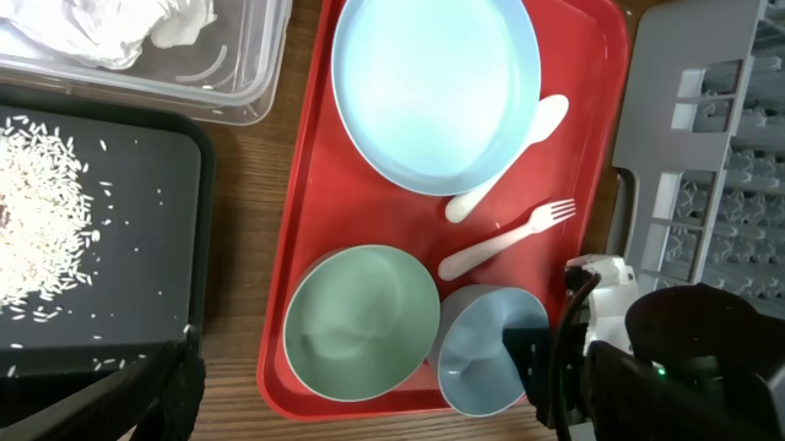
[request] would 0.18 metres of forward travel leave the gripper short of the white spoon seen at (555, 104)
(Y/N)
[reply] Y
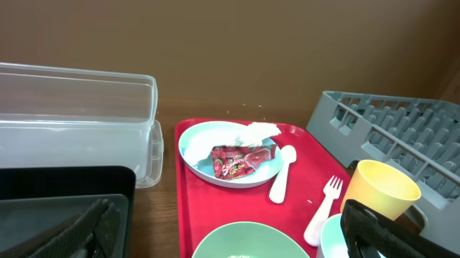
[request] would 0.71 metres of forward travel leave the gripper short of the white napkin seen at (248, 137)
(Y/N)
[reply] N
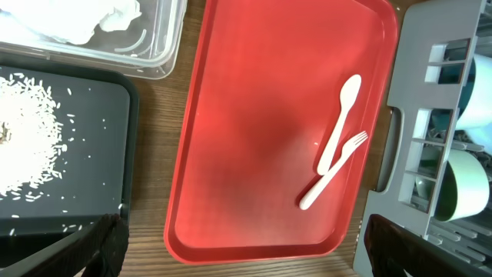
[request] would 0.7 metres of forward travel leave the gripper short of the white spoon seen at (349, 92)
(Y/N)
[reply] N
